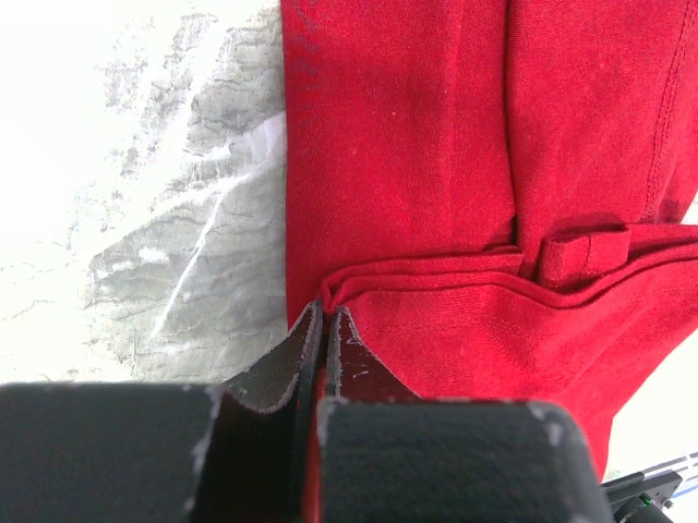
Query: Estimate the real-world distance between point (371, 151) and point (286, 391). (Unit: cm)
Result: Somewhere around 9.6 centimetres.
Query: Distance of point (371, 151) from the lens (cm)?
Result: 14.7 centimetres, roughly.
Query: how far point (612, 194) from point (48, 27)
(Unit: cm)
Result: ~21.6 centimetres
